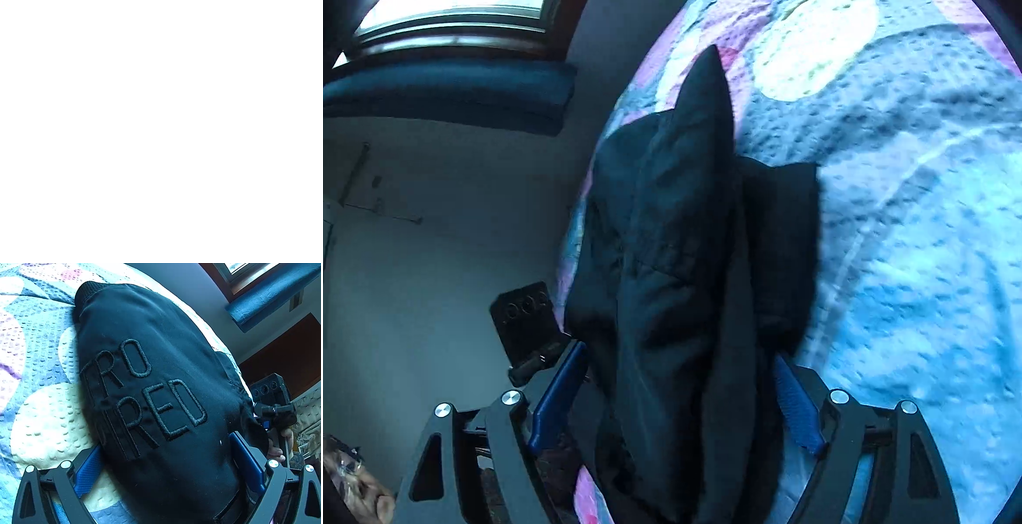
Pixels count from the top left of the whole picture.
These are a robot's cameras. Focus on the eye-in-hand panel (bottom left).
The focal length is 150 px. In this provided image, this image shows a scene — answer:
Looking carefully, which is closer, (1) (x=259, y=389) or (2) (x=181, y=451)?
(2) (x=181, y=451)

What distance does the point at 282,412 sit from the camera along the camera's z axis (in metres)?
0.17

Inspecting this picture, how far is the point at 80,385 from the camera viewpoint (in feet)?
0.37

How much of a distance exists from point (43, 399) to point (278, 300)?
1296mm

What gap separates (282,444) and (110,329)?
0.33 m

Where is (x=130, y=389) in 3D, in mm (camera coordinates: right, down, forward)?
(-17, -2, 83)

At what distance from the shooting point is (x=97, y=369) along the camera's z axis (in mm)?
90

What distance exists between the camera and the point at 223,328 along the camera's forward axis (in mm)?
1116

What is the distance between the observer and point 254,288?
0.70 metres

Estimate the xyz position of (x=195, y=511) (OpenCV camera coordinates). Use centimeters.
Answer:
(1.9, 7.0, 6.5)

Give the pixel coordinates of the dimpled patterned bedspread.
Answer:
(27,358)

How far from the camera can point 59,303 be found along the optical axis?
0.12 metres

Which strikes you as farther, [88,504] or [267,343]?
[267,343]

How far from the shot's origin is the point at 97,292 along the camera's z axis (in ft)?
0.36

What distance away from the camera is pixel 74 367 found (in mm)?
115

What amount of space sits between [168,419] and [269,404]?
28.2cm

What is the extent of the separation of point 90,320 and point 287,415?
0.29 metres

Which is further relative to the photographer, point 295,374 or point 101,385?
point 295,374
